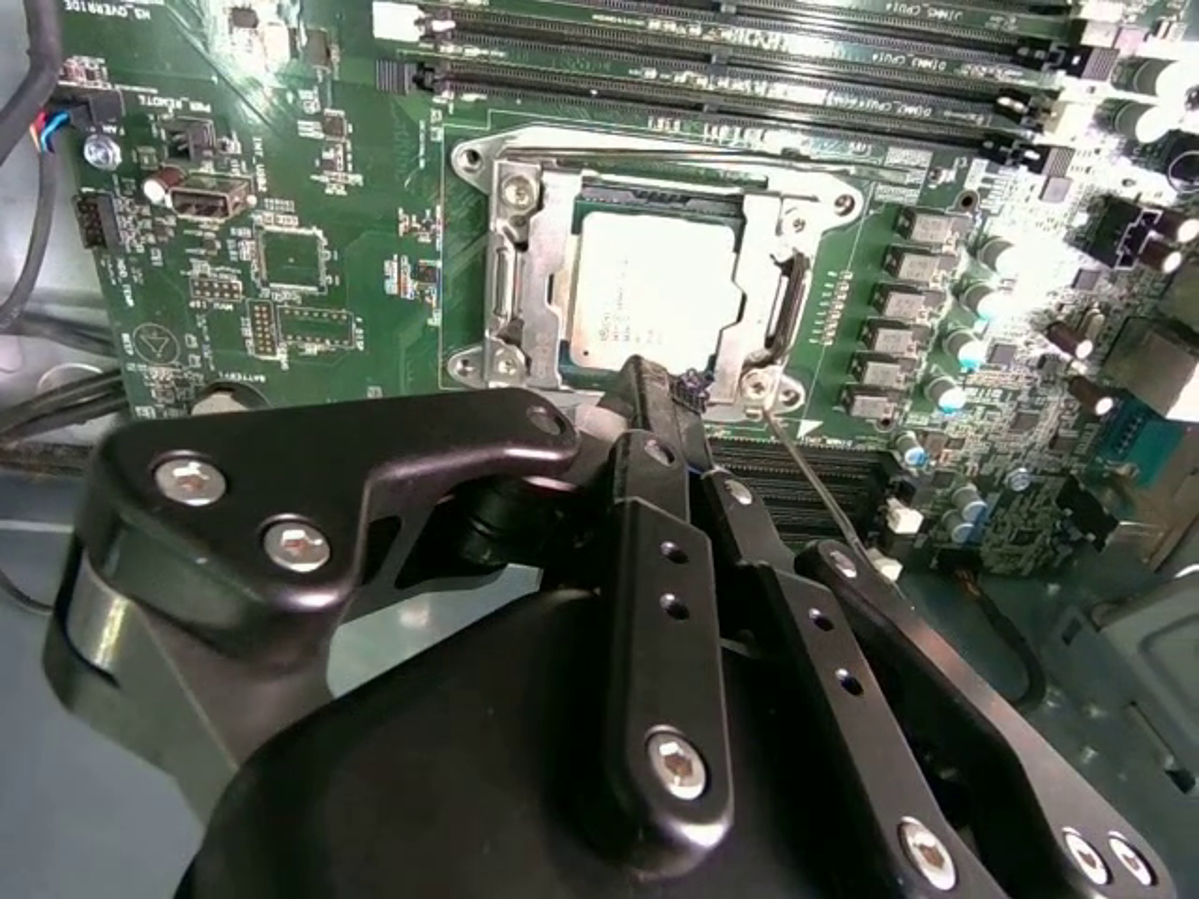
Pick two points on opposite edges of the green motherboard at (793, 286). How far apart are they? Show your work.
Physical span: about 28.9 cm
Edge pixels: (103, 286), (1175, 286)
Apparent span = 1175 - 103 = 1072 px
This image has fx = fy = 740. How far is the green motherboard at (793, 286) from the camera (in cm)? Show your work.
Distance = focal length * physical span / apparent span = 740 * 28.9 / 1072 = 19.9 cm
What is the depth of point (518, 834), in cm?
6.1
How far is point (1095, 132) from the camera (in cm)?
18.0
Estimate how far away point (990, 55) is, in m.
0.167
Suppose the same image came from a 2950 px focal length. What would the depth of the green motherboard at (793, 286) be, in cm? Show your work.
Distance = focal length * physical span / apparent span = 2950 * 28.9 / 1072 = 79.5 cm
